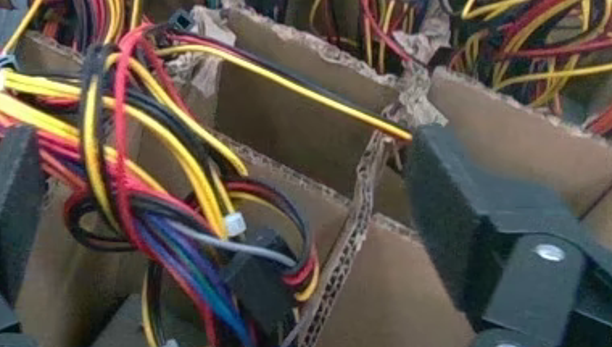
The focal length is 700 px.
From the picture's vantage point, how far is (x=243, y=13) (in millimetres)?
278

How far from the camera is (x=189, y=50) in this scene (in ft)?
0.82

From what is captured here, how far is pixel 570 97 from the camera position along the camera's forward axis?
14.21 inches

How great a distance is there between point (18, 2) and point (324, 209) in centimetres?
13.0

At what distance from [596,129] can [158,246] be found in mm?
208

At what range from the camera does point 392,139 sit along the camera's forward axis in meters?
0.25

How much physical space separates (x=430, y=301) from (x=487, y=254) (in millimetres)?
110

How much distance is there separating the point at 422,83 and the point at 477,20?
0.140 feet

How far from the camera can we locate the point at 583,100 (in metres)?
0.36

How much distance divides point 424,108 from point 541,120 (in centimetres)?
4.5

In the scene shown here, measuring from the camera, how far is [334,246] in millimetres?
229

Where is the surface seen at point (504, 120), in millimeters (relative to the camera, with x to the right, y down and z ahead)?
(73, -21, 281)

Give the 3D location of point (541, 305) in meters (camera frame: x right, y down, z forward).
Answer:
(0.032, 0.018, 0.106)

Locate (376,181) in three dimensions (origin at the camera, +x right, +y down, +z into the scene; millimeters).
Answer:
(22, 2, 237)

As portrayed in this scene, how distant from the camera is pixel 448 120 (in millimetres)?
288

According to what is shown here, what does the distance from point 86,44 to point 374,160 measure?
0.409 feet

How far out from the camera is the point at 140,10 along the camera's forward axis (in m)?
0.28

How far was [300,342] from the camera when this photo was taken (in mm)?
185
